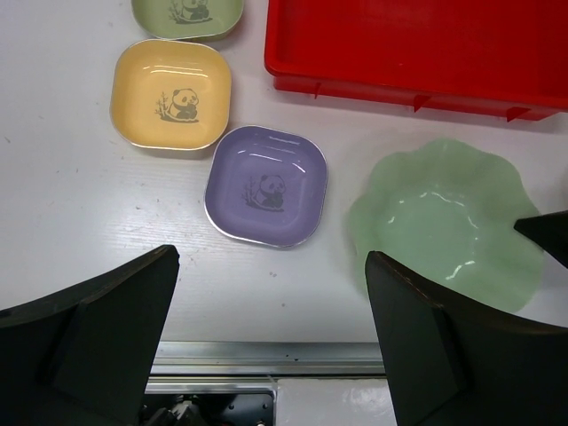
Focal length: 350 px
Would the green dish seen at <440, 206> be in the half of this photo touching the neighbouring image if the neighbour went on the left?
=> no
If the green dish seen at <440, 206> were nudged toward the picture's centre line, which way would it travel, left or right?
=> left
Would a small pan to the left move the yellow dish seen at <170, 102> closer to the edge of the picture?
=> no
